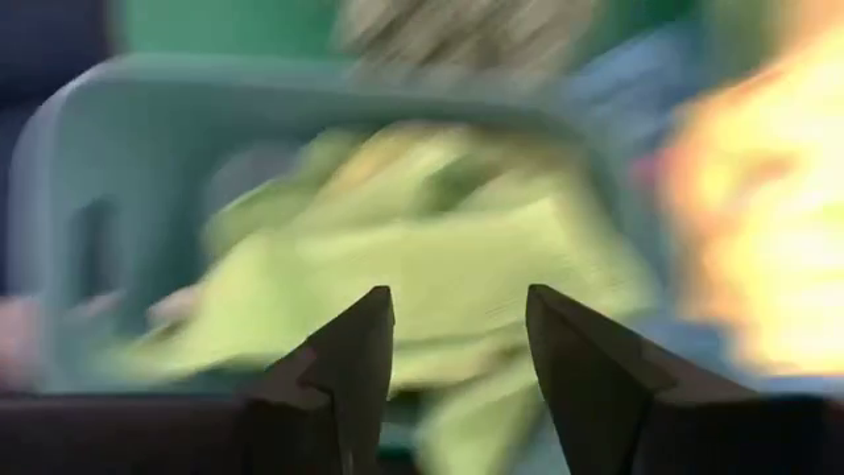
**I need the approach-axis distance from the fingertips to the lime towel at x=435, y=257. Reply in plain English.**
The axial distance from the jaws to the lime towel at x=435, y=257 is 7.3 centimeters.

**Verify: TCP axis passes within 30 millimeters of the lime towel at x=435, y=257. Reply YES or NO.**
YES

